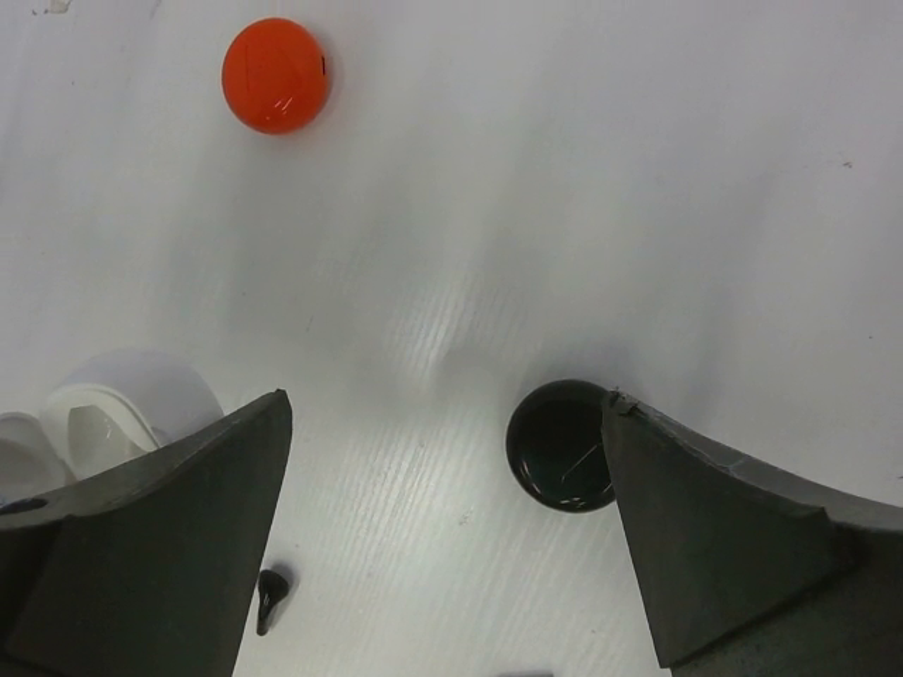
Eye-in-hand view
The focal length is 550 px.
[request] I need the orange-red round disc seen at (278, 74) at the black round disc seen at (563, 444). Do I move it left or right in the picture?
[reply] right
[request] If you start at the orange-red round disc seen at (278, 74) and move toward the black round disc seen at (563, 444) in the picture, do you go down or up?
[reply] down
